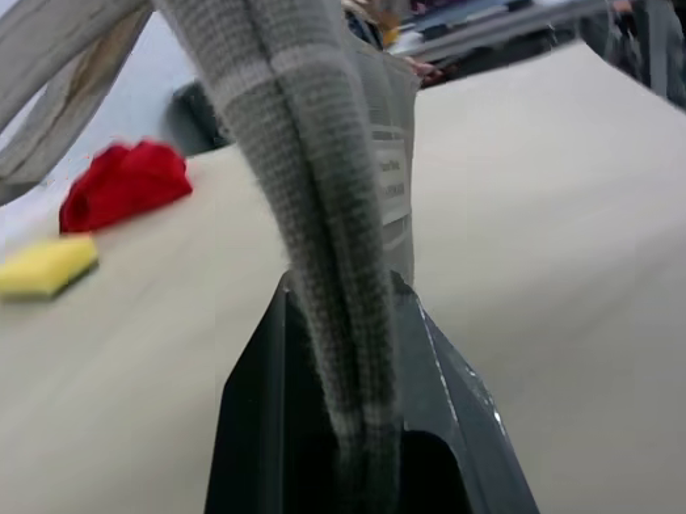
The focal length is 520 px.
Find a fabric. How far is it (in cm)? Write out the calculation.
Location: (129, 182)
Opposite edges: (64, 203), (183, 158)
Apparent size = √((183 − 64)² + (203 − 158)²) = 127 px
True size ≈ 15.8 cm
Distance = focal length × true size ÷ apparent size = 520 × 15.8 ÷ 127 = 64.7 cm
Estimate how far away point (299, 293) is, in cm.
6.1
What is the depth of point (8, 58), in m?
0.077
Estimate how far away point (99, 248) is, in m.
0.627
